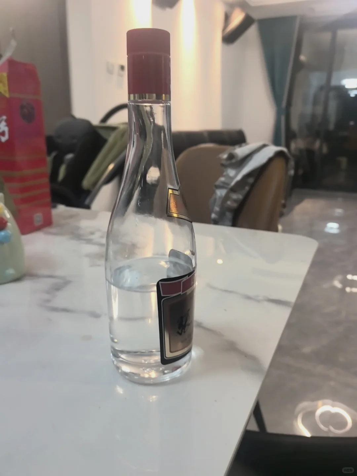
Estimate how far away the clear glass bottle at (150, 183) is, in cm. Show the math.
Edges: (150, 28), (150, 382)
True size ≈ 28.4 cm
Size in pixels = 382 − 28 = 354 px
Focal length ≈ 370 px
Distance = focal length × true size ÷ size in pixels = 370 × 28.4 ÷ 354 = 29.7 cm
